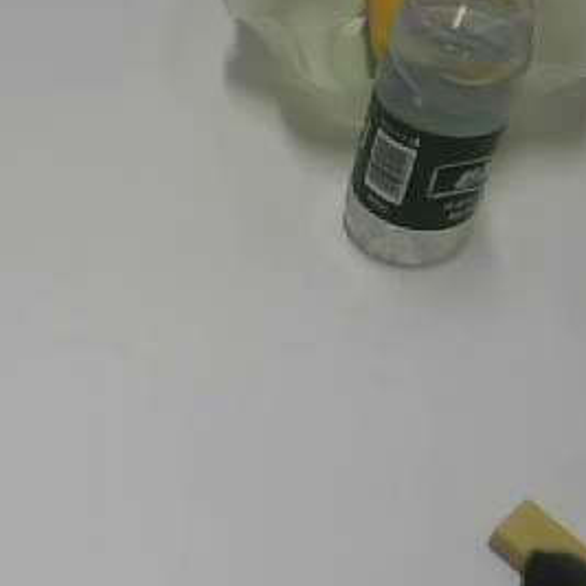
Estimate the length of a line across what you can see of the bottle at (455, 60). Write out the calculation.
Physical span ≈ 5.2 cm
Opposite edges: (389, 38), (516, 81)
Span in the image = sqrt((516 - 389)^2 + (81 - 38)^2) = 134 px
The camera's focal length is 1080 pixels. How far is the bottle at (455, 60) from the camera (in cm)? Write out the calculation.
Depth = focal length * physical span / span in the image = 1080 * 5.2 / 134 = 41.9 cm
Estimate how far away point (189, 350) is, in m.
0.449
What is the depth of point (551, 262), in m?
0.500
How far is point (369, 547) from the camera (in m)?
0.391
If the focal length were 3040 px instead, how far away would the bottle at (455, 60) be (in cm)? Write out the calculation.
Depth = focal length * physical span / span in the image = 3040 * 5.2 / 134 = 118.0 cm
